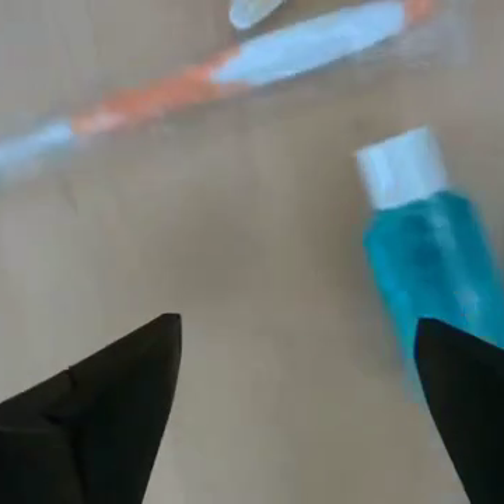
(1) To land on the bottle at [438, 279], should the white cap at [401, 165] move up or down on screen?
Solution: down
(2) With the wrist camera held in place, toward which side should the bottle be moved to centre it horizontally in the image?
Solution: left
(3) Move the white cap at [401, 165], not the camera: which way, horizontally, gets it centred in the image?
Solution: left
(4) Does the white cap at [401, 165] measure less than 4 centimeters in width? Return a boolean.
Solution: True
